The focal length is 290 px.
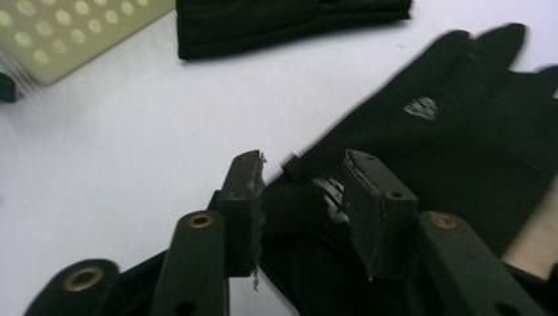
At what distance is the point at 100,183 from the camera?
0.174 meters

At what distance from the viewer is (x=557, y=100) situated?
0.538 feet

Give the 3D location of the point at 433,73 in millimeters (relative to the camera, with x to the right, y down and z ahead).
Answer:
(101, -55, 185)

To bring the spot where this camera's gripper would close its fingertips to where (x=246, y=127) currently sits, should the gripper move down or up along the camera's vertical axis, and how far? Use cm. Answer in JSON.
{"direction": "up", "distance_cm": 2.6}

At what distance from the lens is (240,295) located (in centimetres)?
13.2

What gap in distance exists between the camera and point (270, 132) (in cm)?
18.0

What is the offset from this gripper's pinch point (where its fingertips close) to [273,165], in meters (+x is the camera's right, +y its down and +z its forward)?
(-0.012, -0.002, 0.055)

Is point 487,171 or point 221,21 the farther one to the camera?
point 221,21

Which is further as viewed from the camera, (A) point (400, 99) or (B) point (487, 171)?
(A) point (400, 99)

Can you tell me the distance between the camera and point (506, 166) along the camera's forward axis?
0.135 metres

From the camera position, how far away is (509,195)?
123mm

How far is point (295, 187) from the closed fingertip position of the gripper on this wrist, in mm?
31

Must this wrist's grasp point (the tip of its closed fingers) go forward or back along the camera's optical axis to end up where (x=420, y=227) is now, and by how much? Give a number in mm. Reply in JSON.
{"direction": "back", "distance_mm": 44}

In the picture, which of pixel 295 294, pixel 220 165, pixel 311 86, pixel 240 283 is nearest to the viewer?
pixel 295 294

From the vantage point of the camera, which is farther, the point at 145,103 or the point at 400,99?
the point at 145,103

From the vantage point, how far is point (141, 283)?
6.2 cm

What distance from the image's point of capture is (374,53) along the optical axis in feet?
0.679

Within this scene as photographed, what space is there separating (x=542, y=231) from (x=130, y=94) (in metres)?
0.248

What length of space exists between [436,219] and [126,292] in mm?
72

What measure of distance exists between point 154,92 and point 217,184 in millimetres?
96

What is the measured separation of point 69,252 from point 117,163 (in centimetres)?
5.5

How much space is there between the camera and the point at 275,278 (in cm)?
11.2

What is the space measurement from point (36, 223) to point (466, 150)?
0.788 ft

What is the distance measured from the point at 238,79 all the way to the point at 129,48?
11.1 centimetres

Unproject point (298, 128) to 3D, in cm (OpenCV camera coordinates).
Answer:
(1.2, -1.8, 17.9)

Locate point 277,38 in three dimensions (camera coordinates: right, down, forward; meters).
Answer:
(-0.001, -0.092, 0.221)

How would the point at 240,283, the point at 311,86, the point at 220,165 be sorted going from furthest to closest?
1. the point at 311,86
2. the point at 220,165
3. the point at 240,283
